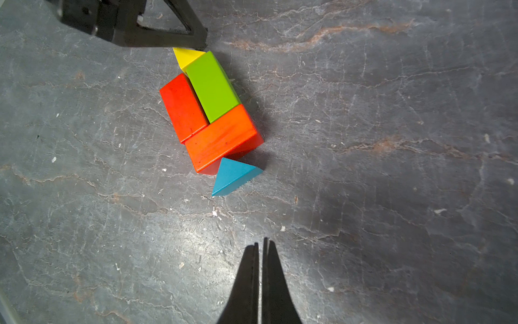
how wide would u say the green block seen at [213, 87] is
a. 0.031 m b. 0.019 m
a

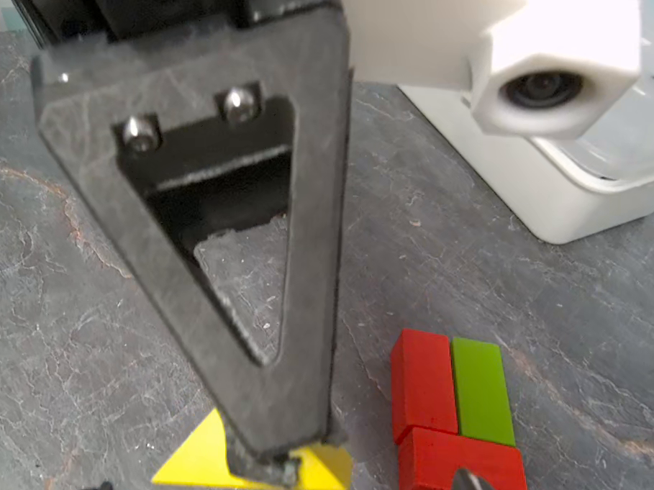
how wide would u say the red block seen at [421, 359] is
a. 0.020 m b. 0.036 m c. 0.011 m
b

